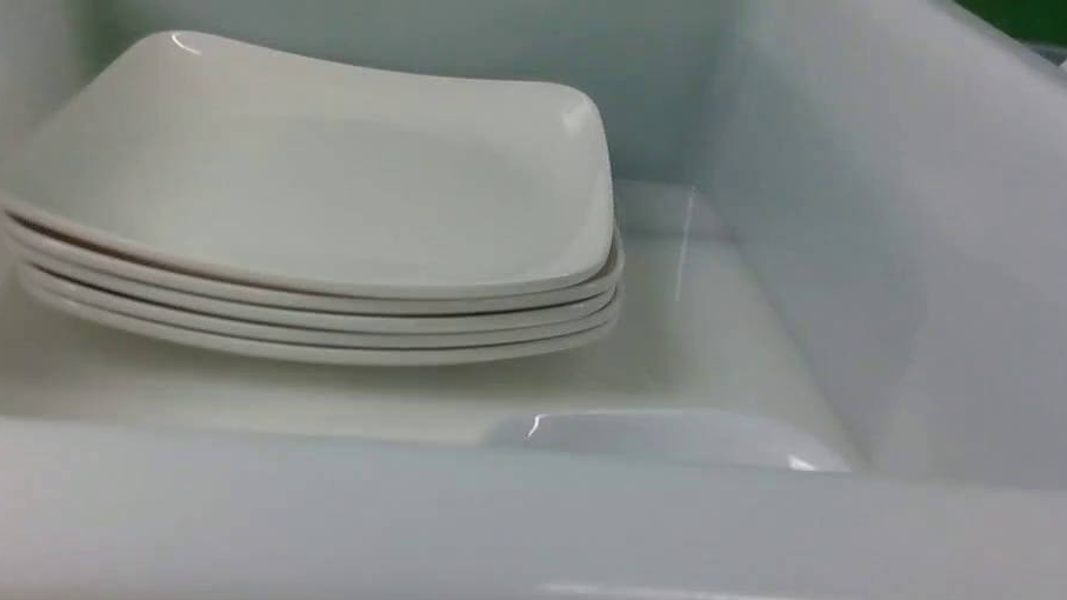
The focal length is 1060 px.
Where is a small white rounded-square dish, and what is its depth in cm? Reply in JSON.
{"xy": [253, 162], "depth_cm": 49.6}
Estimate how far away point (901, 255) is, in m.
0.395
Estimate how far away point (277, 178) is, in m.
0.487
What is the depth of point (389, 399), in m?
0.403
